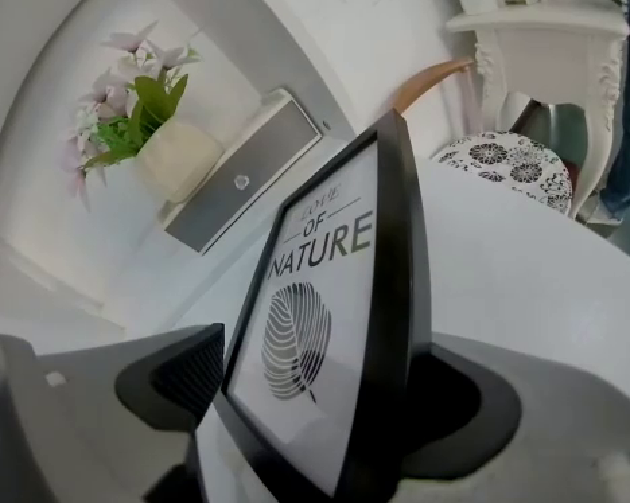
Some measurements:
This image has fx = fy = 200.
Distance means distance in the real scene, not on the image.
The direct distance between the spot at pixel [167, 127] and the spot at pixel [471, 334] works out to 31.1 centimetres.
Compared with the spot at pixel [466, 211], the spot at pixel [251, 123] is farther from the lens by 10.5 centimetres.
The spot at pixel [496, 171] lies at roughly 39.6 centimetres from the camera.
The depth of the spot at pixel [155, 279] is 40.1 centimetres.
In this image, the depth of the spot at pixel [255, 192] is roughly 25.2 centimetres.
